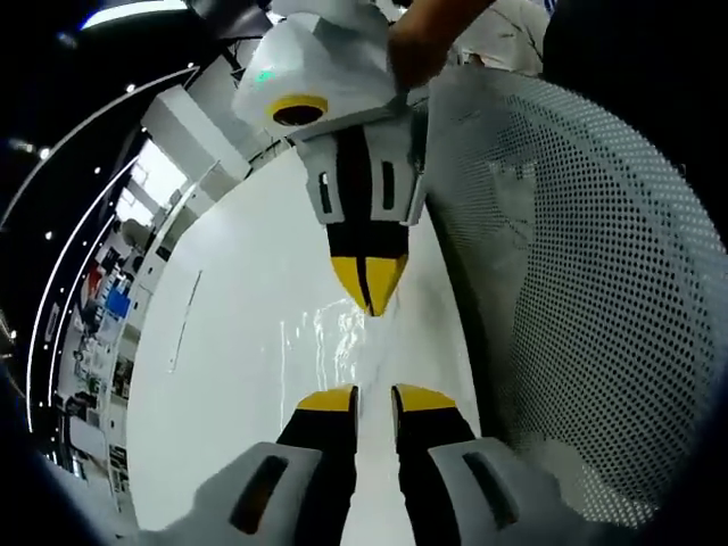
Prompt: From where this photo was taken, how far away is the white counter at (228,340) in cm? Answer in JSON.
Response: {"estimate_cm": 33.6}

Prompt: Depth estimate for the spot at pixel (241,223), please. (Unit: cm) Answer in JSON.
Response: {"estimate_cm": 55.9}

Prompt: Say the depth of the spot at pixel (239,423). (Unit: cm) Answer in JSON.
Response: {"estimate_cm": 24.1}

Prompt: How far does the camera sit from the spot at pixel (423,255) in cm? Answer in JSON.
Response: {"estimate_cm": 25.6}

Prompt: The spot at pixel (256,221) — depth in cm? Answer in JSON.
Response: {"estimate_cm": 51.4}

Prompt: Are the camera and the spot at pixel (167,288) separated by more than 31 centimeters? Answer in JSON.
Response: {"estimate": true}

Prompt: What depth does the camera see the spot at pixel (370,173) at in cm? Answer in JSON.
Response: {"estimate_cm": 15.3}

